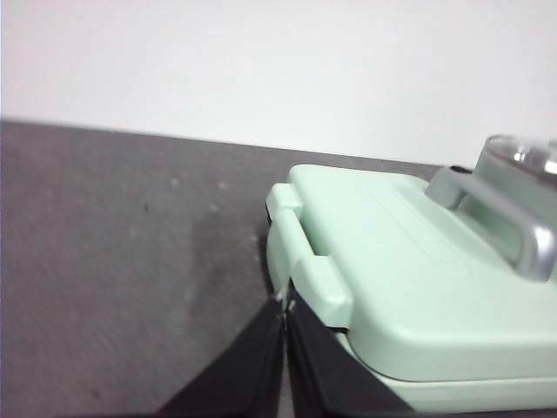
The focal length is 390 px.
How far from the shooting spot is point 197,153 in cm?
63.1

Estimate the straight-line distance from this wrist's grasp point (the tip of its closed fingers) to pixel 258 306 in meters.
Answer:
0.221

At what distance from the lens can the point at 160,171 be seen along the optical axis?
0.544m

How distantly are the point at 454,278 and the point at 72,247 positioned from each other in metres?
0.318

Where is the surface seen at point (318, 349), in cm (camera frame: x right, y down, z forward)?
(0.7, 3.0, 8.5)

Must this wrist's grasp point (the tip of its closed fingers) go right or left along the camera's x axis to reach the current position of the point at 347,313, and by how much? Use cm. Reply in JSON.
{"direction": "right", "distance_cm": 3.7}

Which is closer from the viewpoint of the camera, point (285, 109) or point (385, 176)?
point (385, 176)

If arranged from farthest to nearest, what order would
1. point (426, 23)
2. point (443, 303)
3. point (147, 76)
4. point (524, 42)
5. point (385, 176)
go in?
point (524, 42) > point (426, 23) > point (147, 76) > point (385, 176) > point (443, 303)

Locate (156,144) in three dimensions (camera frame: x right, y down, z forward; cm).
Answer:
(-20.5, -10.3, 63.2)

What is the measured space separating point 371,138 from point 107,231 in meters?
0.543

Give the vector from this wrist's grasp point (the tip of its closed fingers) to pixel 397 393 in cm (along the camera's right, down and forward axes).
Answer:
(6.3, 7.5, 10.4)

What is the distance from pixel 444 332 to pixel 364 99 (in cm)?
58.5

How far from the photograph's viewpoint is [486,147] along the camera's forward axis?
0.403m

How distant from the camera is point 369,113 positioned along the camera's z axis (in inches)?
29.58

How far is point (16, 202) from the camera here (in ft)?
1.321

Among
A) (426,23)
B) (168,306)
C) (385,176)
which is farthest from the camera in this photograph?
(426,23)

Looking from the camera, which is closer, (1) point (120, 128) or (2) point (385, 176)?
(2) point (385, 176)

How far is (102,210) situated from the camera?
424mm

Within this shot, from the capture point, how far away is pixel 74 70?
1.991ft

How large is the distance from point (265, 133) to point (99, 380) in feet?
1.786

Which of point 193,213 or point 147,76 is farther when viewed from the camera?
point 147,76

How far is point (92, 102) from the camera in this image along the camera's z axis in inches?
24.95

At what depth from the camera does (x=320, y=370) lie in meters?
0.077

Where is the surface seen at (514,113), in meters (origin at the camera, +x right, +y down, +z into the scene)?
(0.474, -0.198, 0.821)

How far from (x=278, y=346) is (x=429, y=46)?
74.3 centimetres

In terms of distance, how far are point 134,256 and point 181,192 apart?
152 millimetres

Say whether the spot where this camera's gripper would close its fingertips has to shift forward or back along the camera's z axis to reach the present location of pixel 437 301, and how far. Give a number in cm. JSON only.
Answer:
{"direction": "forward", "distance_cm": 11.9}
